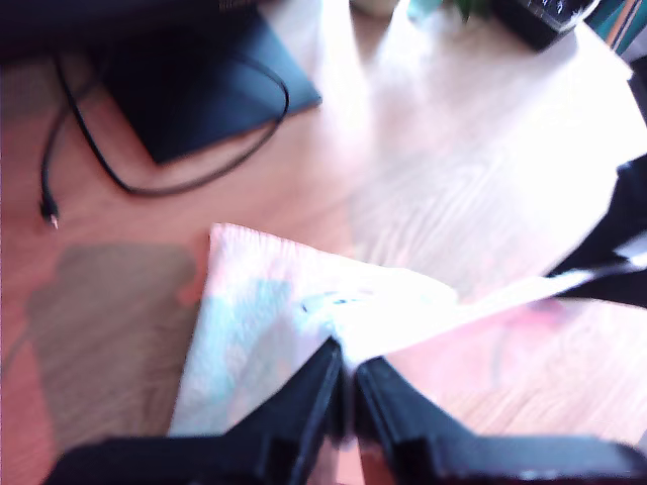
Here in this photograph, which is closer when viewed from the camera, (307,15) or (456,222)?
(456,222)

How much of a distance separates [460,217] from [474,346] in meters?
0.127

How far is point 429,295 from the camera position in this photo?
40.9cm

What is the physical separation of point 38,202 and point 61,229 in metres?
0.029

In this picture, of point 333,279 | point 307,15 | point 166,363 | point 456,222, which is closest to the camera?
point 166,363

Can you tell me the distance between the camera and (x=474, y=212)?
46.2cm

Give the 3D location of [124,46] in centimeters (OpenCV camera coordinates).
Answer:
(-18.8, -18.4, 42.0)

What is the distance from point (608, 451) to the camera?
54 millimetres

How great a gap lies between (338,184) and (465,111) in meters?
0.191

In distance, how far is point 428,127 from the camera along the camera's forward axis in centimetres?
49.2

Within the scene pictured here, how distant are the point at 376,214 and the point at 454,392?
17.0cm

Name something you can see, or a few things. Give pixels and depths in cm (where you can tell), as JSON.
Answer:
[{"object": "loose cable", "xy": [95, 152]}, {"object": "tea towel", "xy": [263, 313], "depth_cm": 36.3}]

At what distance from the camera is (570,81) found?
1.928ft

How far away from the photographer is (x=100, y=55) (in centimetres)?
41.5

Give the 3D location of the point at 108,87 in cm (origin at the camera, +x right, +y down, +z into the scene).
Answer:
(-19.5, -14.2, 40.5)

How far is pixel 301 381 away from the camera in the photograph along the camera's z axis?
0.100 m

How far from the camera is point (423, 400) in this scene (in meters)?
0.091

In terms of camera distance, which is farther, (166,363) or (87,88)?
(87,88)
